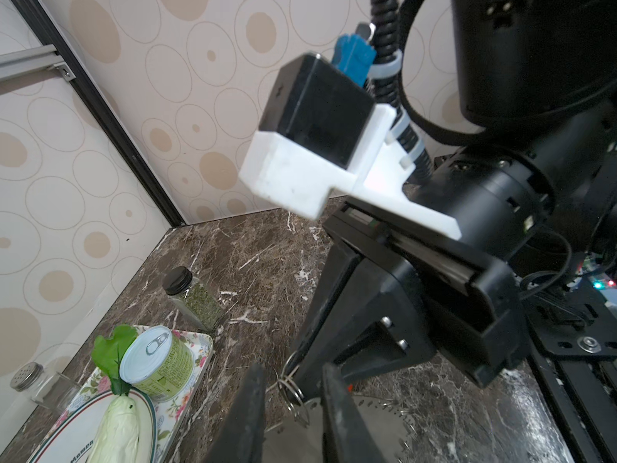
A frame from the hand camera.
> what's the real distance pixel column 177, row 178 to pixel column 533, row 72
Approx. 75.9 cm
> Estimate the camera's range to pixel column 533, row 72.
Approx. 10.3 cm
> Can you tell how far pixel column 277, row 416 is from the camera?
Approx. 30.1 cm
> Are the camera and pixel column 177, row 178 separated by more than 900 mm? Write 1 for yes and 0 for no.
0
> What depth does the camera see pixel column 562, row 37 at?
Approx. 9.4 cm
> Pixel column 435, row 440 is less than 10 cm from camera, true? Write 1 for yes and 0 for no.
0
